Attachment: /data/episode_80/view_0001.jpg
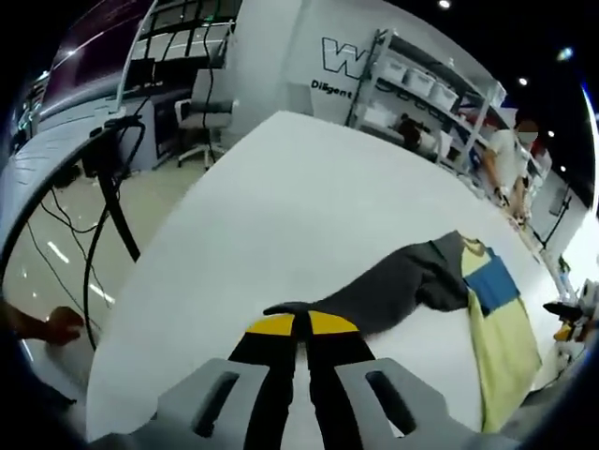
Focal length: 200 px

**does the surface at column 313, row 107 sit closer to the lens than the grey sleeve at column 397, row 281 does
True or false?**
false

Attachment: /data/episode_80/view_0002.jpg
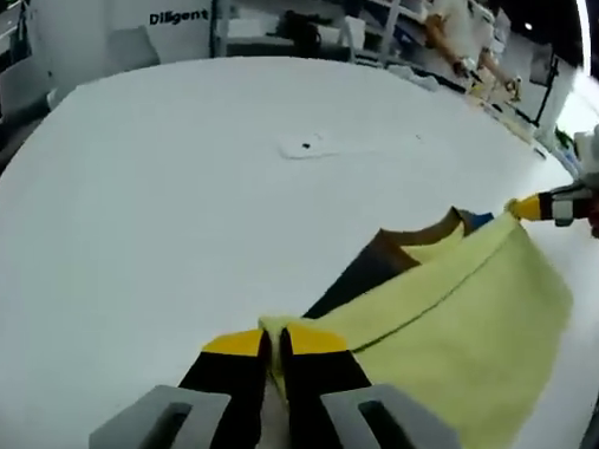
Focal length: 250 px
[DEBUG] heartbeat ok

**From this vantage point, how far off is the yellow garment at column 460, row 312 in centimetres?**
15.0

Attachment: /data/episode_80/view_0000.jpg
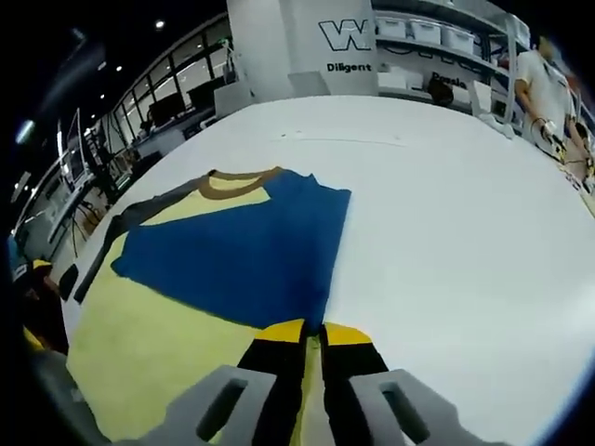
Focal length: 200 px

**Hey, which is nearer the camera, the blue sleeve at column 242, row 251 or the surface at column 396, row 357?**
surface at column 396, row 357

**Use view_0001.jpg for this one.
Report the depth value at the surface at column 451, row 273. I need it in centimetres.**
24.5

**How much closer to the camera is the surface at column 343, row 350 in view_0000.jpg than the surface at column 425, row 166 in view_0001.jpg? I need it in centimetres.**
72.7

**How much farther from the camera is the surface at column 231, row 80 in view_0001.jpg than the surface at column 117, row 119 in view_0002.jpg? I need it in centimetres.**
126.9

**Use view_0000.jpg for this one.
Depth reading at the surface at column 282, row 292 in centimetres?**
13.3

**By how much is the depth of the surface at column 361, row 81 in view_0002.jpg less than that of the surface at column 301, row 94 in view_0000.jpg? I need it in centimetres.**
90.0

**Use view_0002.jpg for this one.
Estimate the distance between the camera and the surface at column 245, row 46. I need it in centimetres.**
150.2

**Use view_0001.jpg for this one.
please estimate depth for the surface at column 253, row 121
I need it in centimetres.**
210.4

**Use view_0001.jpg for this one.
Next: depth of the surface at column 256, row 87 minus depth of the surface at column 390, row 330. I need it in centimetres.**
165.8

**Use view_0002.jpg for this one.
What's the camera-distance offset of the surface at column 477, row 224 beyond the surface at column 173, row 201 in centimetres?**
4.0

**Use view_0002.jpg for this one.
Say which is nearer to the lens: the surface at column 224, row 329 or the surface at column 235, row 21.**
surface at column 224, row 329

